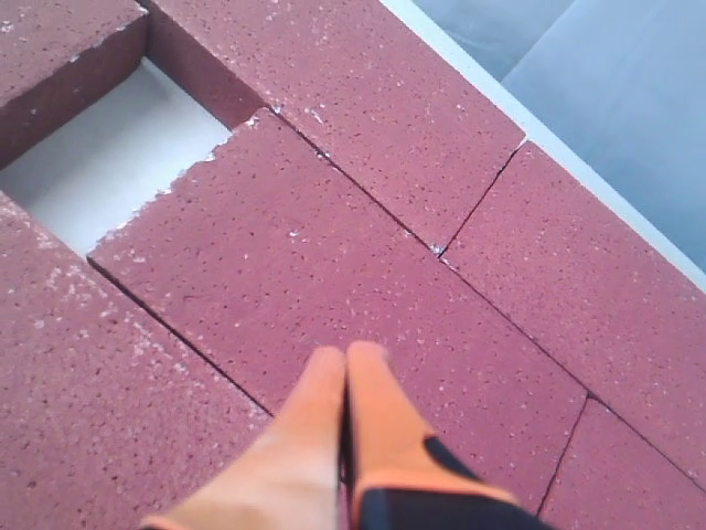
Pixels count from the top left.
Length of the straight line joining the spot at 179,308 and the spot at 673,97 (mm)? Leave out the unit.
373

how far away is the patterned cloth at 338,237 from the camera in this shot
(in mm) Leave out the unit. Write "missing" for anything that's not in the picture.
missing

Of the spot at 44,320 and the spot at 479,192, which has the smaller depth?
spot at 44,320

Point to a middle-row brick, then give the depth in mm. Write "missing" for anything that's not in the picture.
332,287, 270 millimetres

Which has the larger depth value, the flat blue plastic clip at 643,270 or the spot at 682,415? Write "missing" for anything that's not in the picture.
missing

